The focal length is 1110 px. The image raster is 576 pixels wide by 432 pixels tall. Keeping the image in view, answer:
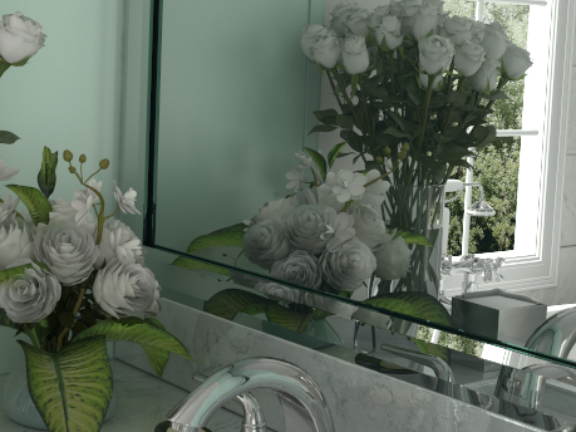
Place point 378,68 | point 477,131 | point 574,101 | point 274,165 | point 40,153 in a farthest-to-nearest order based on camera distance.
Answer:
point 40,153 > point 274,165 > point 378,68 > point 477,131 > point 574,101

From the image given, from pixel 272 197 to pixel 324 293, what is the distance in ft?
0.53

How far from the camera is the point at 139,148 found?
5.91 ft

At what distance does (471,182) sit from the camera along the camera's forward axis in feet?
4.29

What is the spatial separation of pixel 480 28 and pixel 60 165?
78 cm

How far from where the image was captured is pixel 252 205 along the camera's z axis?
5.28 ft

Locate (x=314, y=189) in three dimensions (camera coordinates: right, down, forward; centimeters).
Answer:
(3, -4, 151)

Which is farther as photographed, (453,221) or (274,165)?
(274,165)

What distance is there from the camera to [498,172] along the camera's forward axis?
128 centimetres

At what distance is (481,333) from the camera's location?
1.31m

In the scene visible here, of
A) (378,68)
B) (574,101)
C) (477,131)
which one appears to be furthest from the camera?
(378,68)

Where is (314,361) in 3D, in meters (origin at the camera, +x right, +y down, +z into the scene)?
(0.03, 0.19, 1.51)

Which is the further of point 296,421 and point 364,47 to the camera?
point 364,47

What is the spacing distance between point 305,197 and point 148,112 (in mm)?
389

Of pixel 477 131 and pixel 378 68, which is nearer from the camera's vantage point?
pixel 477 131

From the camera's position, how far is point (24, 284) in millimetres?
1423

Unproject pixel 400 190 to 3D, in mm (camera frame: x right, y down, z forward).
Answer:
(137, -32, 1389)

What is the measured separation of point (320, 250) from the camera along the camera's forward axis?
1507 mm

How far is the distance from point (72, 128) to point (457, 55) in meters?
0.72

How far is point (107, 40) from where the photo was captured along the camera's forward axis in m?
1.81

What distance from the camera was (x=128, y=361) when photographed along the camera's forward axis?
73.3 inches

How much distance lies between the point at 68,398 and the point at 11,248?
0.72 feet

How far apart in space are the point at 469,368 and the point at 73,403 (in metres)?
0.48
